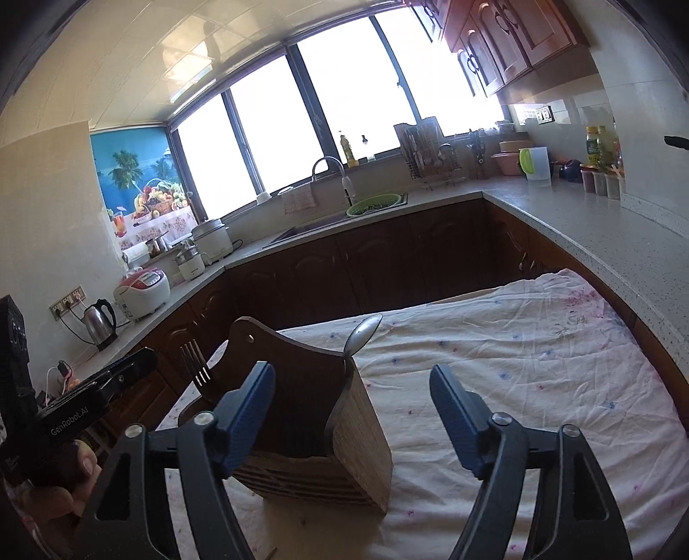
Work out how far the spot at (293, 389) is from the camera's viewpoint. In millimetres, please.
184

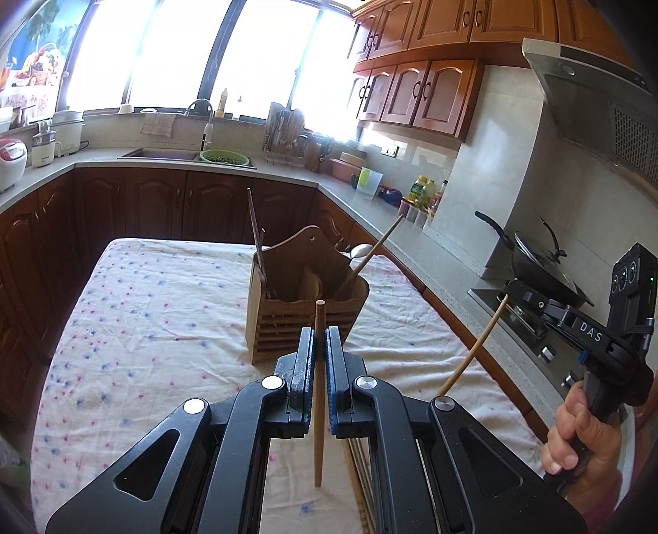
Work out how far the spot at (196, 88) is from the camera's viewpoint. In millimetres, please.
1355

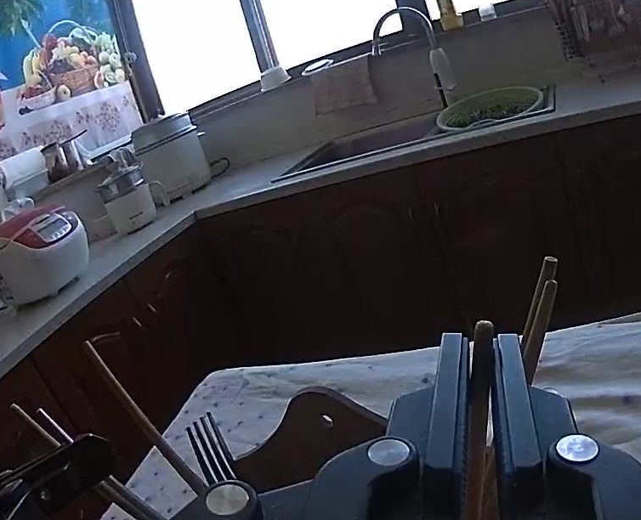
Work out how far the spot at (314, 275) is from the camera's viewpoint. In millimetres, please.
1489

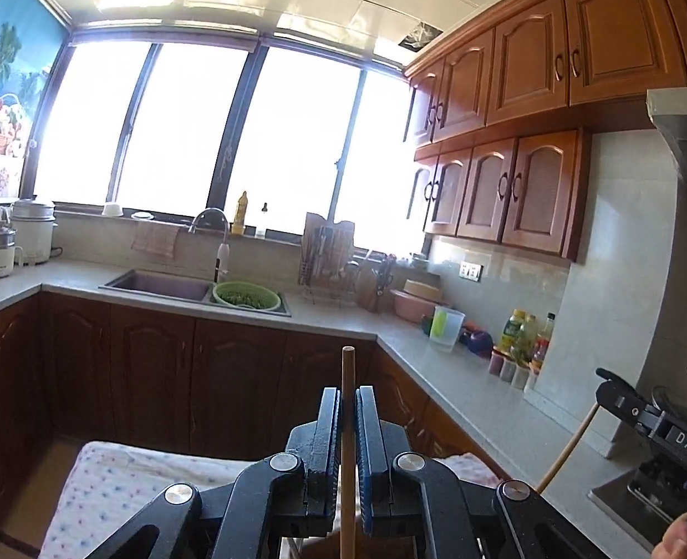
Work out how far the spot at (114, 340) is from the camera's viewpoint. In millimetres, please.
1078

